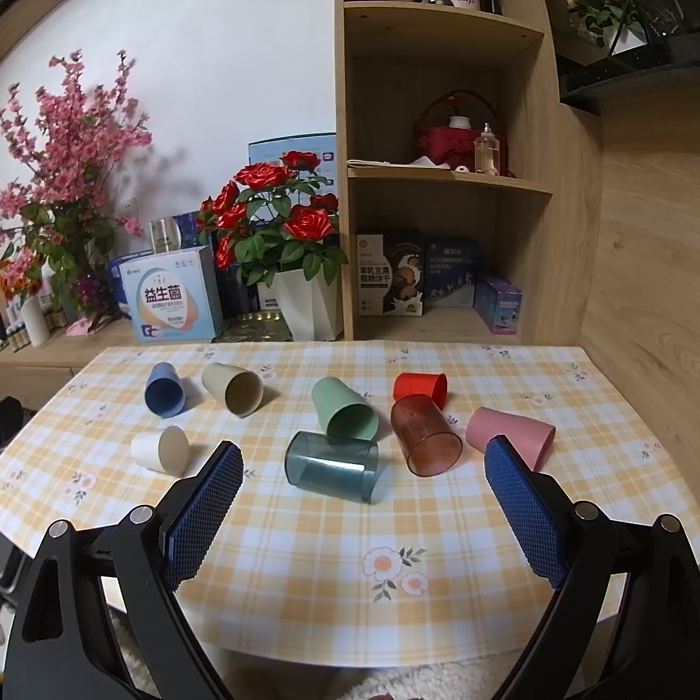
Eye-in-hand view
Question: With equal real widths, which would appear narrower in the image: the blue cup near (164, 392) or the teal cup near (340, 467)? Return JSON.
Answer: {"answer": "the blue cup"}

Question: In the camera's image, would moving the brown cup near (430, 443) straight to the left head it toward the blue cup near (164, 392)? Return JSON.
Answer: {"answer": "yes"}

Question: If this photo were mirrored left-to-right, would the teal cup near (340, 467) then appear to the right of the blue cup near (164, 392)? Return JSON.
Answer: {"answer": "no"}

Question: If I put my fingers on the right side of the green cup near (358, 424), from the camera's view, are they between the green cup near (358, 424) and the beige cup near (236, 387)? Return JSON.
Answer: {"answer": "no"}

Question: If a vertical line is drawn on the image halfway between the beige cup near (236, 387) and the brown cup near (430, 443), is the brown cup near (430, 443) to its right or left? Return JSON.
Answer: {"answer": "right"}

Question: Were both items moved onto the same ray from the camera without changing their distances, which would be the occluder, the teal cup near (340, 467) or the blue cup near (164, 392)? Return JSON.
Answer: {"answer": "the teal cup"}

